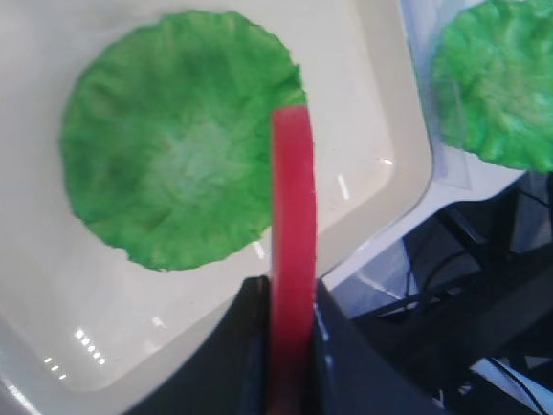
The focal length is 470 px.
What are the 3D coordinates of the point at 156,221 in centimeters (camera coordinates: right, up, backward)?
(-5.6, -0.6, -22.1)

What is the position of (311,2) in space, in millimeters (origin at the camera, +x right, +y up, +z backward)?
(19, 109, -247)

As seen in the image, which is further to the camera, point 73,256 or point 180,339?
point 180,339

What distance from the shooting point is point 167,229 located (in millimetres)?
225

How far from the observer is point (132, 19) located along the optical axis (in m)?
0.208

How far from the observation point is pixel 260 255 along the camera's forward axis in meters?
0.279

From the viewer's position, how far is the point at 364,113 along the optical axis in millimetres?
288

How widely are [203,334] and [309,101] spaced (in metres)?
0.144

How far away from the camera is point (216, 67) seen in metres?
0.212

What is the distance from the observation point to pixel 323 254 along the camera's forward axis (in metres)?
0.288

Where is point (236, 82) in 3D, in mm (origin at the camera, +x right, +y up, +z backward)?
(-19, 59, -219)

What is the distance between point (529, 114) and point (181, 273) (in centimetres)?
22.6

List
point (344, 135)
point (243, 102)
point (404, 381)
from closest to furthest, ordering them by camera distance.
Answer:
point (404, 381)
point (243, 102)
point (344, 135)

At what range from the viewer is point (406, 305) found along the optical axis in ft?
1.815

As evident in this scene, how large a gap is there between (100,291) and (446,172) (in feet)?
0.747

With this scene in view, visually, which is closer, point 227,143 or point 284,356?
point 284,356

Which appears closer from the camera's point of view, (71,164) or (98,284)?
(71,164)

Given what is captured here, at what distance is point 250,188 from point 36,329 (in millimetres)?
122

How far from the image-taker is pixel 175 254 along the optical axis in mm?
231

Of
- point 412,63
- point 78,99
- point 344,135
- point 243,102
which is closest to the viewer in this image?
point 78,99

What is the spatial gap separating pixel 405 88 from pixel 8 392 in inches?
10.29

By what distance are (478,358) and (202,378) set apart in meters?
0.477

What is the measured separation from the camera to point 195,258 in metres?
0.236
